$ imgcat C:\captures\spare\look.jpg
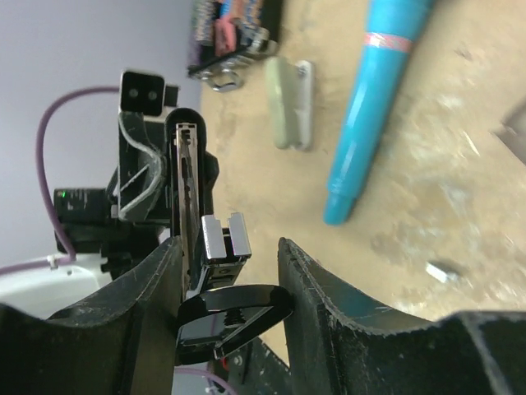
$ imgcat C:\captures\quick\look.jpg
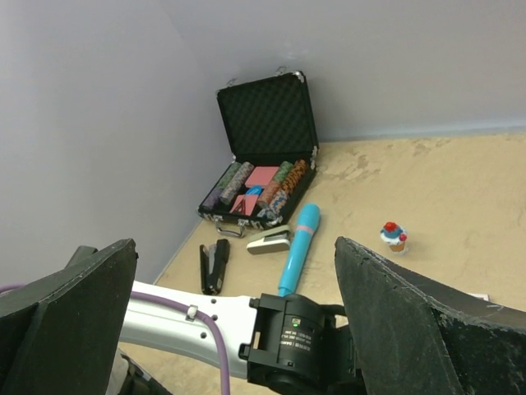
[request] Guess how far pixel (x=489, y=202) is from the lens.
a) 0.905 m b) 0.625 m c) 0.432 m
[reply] b
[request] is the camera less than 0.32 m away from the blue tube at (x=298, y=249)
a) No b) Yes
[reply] a
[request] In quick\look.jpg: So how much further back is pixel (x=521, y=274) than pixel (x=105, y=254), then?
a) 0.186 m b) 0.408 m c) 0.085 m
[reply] b
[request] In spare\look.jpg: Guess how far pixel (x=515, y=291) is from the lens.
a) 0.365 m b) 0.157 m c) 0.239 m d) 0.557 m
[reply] c
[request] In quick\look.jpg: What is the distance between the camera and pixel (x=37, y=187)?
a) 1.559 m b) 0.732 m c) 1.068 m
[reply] b
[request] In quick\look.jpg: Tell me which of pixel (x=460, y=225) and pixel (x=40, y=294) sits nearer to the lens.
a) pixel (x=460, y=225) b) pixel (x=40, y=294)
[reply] b
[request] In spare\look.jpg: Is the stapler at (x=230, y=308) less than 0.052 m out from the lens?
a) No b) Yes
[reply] a
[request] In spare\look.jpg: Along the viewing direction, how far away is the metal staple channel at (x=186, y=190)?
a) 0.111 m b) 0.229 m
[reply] b
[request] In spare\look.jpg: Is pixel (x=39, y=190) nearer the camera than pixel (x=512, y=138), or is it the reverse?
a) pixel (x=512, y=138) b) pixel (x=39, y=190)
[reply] a
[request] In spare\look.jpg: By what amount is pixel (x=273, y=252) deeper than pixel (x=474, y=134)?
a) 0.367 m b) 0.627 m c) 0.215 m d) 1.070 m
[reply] c
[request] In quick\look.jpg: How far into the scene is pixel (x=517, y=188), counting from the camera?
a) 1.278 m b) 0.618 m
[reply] b
